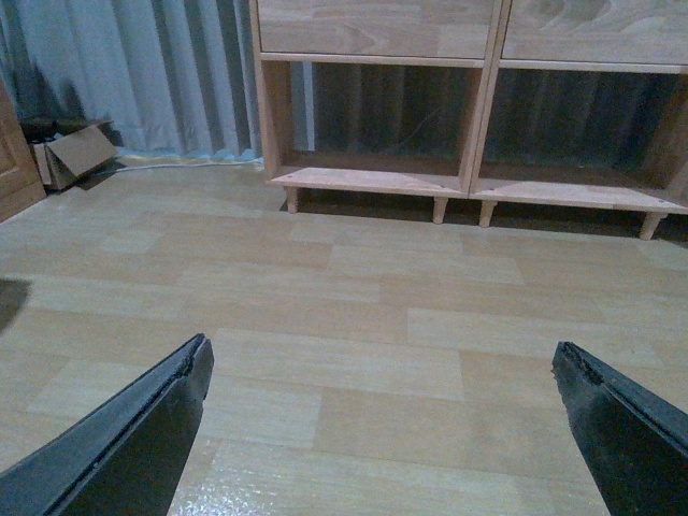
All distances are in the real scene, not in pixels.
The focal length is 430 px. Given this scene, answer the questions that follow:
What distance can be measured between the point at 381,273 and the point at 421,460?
19.50 inches

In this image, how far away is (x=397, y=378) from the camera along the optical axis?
77.5cm

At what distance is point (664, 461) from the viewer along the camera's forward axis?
7.0 centimetres

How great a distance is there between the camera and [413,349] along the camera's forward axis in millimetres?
838

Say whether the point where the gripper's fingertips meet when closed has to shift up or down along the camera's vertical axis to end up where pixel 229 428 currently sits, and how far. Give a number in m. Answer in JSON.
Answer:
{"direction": "down", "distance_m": 0.240}

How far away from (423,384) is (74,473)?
75.2cm

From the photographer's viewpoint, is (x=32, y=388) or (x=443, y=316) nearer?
(x=32, y=388)

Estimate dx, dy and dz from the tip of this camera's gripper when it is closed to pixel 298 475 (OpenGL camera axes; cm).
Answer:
(-7.4, -28.2, -51.0)

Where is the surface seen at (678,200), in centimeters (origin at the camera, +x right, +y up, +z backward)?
(96.5, 18.4, -122.4)

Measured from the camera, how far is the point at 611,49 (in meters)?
1.066

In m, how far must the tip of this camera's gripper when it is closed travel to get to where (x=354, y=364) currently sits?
0.720

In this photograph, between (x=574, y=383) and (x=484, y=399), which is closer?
(x=574, y=383)

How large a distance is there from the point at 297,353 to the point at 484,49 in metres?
0.878

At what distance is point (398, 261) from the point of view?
1097mm

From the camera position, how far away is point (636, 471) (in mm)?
76

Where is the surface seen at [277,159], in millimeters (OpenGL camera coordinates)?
(-203, 322, -1322)

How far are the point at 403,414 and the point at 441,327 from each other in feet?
0.801

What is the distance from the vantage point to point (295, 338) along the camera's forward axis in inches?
33.95

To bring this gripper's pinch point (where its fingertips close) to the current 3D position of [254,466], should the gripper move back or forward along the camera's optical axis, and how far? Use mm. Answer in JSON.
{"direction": "forward", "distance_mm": 523}

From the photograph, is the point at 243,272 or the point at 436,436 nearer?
the point at 436,436

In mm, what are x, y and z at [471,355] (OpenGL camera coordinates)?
(247, -176, -829)

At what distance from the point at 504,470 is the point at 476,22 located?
3.281ft

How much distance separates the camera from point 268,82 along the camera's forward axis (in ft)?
3.908

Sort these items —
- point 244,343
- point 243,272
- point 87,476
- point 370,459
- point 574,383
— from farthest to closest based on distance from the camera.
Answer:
point 243,272 > point 244,343 > point 370,459 > point 574,383 > point 87,476

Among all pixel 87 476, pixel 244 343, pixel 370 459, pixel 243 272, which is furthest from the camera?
pixel 243 272

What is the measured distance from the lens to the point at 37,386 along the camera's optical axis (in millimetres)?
742

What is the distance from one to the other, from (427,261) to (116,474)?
3.483 ft
